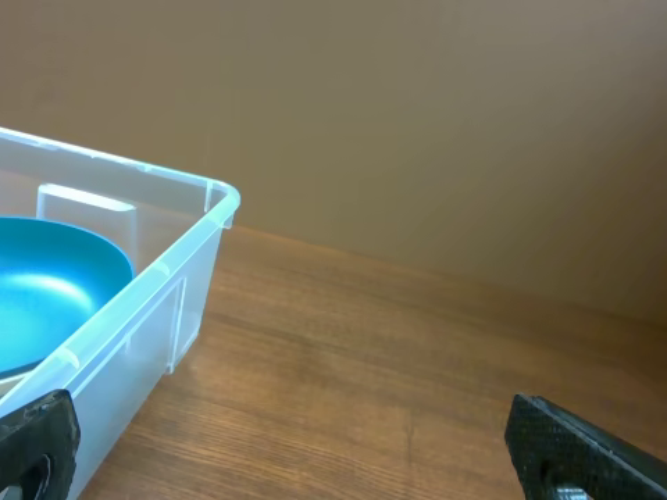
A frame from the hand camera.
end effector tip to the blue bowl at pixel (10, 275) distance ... 36.8 centimetres.
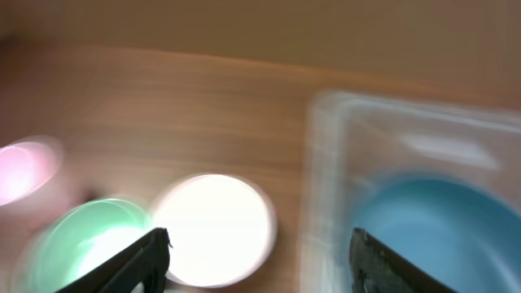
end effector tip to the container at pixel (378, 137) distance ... 24.5 centimetres.
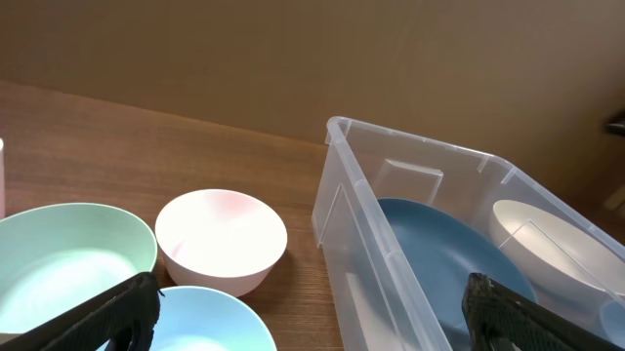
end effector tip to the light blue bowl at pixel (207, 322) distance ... 18.2 centimetres.
